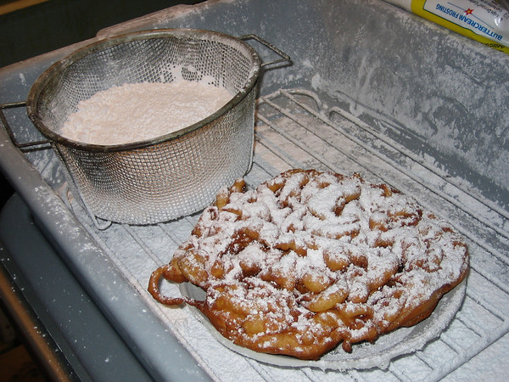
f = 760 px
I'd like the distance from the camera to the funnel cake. around 52.3 centimetres
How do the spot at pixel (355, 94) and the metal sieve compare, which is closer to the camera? the metal sieve
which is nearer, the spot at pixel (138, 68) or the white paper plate the white paper plate
